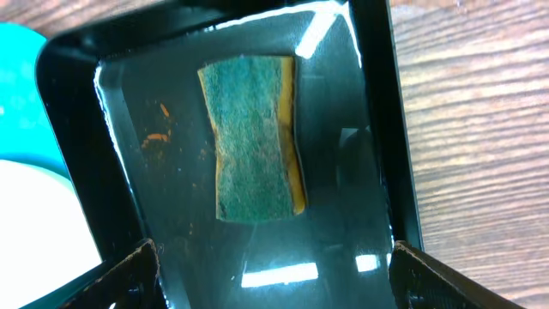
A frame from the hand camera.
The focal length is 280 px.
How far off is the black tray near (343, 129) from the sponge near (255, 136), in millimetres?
59 mm
